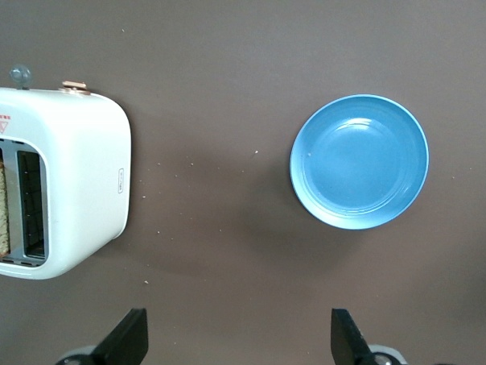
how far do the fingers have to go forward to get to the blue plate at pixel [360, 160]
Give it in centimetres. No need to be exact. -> Counting only the direction the gripper points, the blue plate at pixel [360, 160] is ahead of the jaw tips by 31 cm.
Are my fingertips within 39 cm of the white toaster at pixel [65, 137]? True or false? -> True
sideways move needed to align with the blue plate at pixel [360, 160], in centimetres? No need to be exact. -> For the fingers to line up with the blue plate at pixel [360, 160], the hand should shift 16 cm right.
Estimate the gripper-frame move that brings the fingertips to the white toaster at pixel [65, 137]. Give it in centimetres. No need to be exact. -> Using the gripper's own axes, the move from the fingertips to the white toaster at pixel [65, 137] is 20 cm left, 11 cm up and 18 cm forward.
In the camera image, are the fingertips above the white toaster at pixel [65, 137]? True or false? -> False.
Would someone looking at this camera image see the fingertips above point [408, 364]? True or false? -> True.
